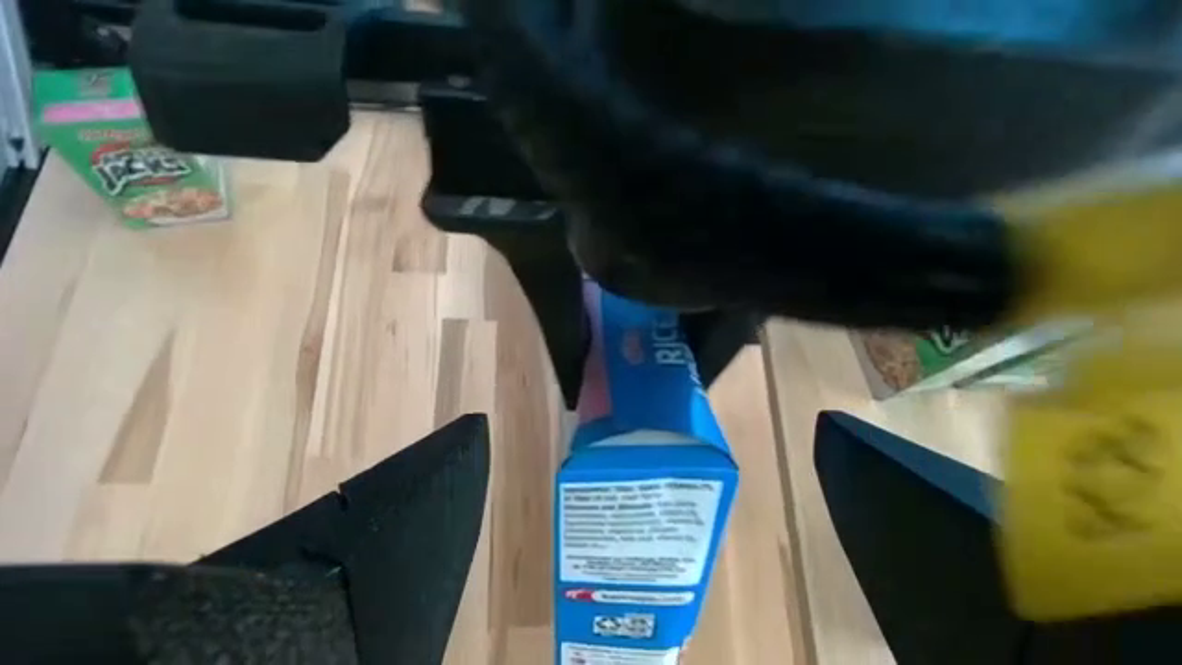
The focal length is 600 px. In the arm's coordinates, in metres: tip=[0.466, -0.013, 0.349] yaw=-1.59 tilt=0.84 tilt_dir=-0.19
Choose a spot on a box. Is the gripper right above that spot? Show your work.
Box: at (647, 483)
Spot straight below the gripper: (661, 435)
Offset right in the picture ≈ 0.005 m (measured parallel to the ground, though from here the point appears left of the landing spot)
Offset up in the picture ≈ -0.002 m
Picture right, in the arm's axes = (cos(yaw), sin(yaw)) = (cos(-1.59), sin(-1.59)) = (-0.019, -1.000)
Picture up, in the arm's axes = (-sin(yaw), cos(yaw)) = (1.000, -0.019)
Move = offset right * picture right + offset up * picture up = 0.005 * (-0.019, -1.000) + (-0.002) * (1.000, -0.019) = (-0.002, -0.005) m
Target = tip + move = (0.466, -0.013) + (-0.002, -0.005) = (0.464, -0.018) m
Length of the move = sqrt((-0.002)^2 + (-0.005)^2) = 0.005 m
Lined up (within 0.02 m)? 0.005 < 0.02, so yes
